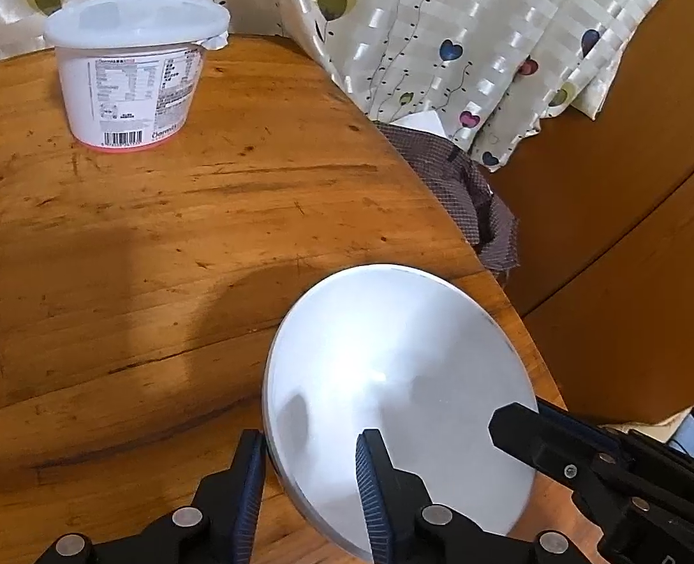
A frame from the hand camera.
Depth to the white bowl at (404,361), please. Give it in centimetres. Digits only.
17.4
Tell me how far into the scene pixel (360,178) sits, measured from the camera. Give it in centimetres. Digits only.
29.2
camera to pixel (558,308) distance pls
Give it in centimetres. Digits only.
85.3
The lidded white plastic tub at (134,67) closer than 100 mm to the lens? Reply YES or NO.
NO
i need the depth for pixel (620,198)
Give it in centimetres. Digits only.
67.0
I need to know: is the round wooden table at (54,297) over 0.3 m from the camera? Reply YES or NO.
NO
